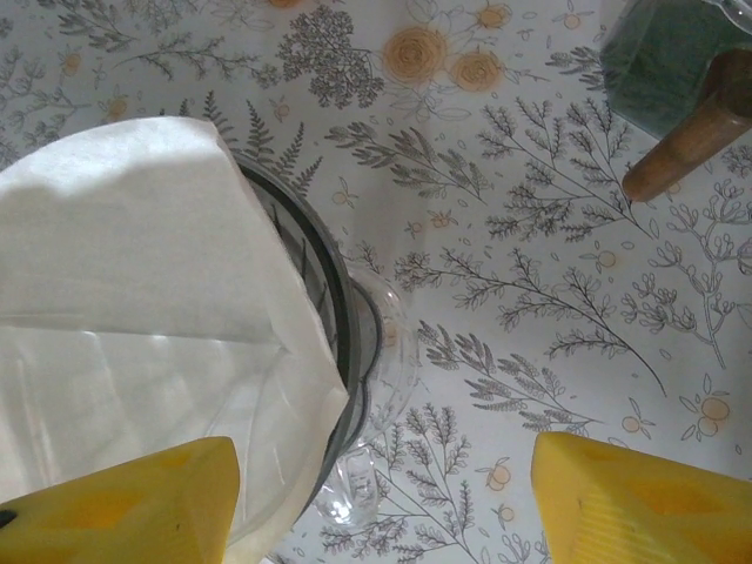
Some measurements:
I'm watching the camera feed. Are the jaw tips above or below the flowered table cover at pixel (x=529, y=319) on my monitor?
below
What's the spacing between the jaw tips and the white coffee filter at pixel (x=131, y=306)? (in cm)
8.6 centimeters
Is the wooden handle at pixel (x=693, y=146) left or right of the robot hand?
right
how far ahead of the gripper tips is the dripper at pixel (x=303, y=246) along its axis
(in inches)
1.0 inches
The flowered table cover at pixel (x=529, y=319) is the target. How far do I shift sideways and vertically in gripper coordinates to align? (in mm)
right by 84 millimeters and down by 56 millimeters
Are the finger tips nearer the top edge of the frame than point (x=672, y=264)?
no
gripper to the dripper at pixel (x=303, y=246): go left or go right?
left
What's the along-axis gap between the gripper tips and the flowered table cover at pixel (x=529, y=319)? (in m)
0.155 meters
